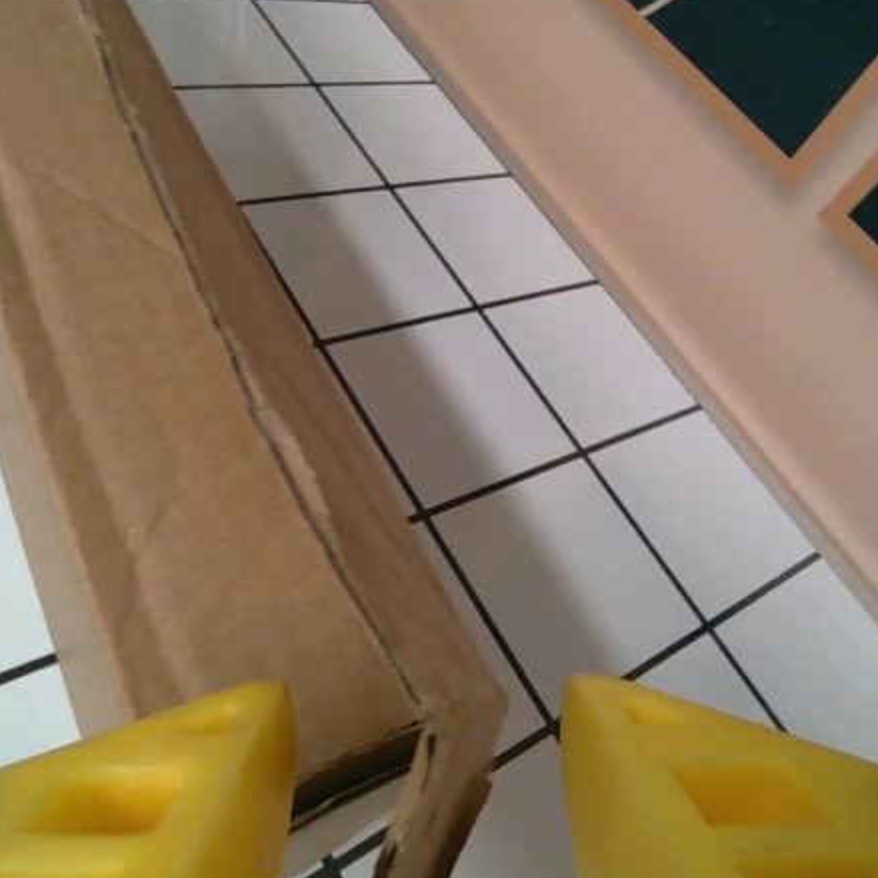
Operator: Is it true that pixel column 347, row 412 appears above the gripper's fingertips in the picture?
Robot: Yes.
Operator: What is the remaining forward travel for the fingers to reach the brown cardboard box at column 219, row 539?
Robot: 4.4 cm.
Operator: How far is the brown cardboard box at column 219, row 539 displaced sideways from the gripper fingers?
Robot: Left by 3.5 cm.
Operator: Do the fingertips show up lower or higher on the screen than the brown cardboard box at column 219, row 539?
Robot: Lower.
